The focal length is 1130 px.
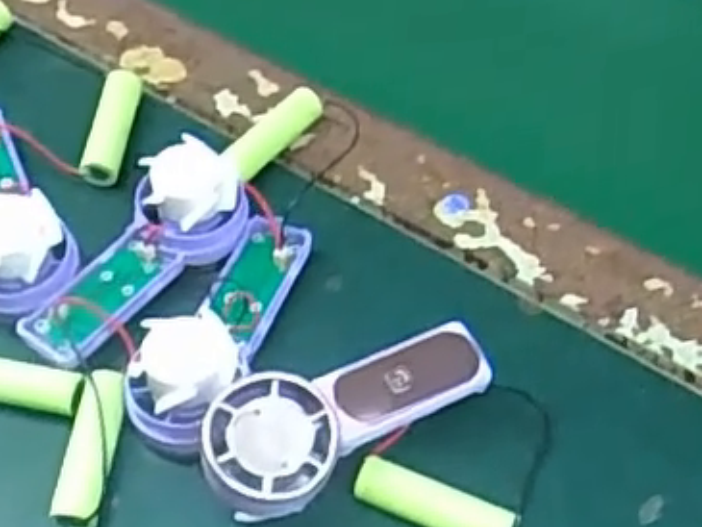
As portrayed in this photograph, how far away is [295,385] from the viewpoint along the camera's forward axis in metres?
0.346

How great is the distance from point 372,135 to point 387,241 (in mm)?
48

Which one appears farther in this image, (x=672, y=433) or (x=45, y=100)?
(x=45, y=100)

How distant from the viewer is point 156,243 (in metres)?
0.404

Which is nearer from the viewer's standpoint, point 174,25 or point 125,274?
point 125,274

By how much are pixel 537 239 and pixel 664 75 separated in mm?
140

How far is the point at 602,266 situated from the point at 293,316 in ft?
0.374

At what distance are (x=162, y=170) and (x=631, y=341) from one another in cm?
17.6

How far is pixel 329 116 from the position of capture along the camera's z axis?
1.485 ft

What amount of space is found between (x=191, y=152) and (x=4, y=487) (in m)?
0.128

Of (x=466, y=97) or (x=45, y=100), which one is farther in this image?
(x=466, y=97)

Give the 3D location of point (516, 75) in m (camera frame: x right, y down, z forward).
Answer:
(0.081, -0.091, 0.545)

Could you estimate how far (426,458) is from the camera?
14.22 inches

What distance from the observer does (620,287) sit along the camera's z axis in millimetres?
402

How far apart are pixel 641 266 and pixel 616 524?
0.099 metres

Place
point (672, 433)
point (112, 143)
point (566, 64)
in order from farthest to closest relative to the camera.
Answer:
point (566, 64) > point (112, 143) > point (672, 433)

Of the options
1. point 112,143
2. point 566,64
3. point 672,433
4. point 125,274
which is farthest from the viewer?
point 566,64

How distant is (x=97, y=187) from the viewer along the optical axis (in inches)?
17.24

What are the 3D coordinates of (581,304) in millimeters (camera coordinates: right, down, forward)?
(82, 15, 401)

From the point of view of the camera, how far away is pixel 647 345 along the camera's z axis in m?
0.390

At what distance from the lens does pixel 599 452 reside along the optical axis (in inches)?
14.50

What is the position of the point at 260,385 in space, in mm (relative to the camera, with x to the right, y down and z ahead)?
(-27, 37, 345)

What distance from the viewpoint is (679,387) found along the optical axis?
0.384 metres
